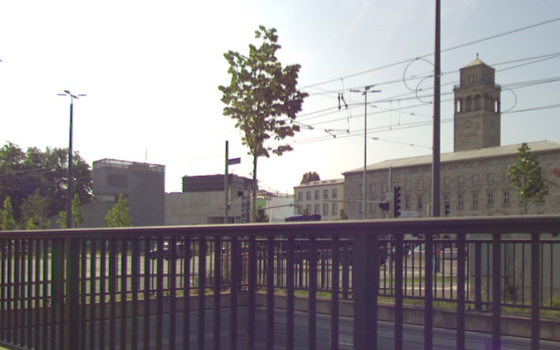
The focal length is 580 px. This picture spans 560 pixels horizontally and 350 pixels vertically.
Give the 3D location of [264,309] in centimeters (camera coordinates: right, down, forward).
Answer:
(-27, 244, 1060)

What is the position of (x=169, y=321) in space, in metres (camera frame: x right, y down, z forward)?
(-1.87, 2.44, 9.81)

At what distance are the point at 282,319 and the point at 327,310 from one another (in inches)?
39.9

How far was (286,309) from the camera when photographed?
10.3 m

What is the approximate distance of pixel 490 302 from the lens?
9.45 metres

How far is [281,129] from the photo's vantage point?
12961 millimetres

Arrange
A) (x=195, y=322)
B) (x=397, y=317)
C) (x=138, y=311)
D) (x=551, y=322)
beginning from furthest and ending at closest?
(x=195, y=322), (x=138, y=311), (x=397, y=317), (x=551, y=322)

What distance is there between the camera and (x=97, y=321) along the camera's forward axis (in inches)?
350

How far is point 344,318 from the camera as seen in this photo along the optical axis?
9.23 metres

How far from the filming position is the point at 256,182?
43.7 feet

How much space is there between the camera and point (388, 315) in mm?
8697

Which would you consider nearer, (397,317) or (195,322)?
(397,317)

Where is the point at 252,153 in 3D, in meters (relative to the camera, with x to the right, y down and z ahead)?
(-0.60, -0.45, 13.23)

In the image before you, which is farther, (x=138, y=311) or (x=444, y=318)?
(x=138, y=311)

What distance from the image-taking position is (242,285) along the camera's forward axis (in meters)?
12.8

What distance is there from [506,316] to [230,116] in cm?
749

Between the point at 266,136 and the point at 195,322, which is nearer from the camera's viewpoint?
the point at 195,322

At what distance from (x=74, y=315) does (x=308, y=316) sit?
3.73 meters

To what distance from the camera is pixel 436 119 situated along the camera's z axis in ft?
91.3

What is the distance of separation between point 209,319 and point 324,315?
2171 millimetres

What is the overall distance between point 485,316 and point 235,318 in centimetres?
492

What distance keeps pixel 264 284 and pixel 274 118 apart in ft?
12.0

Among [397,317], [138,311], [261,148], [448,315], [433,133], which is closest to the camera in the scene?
[448,315]
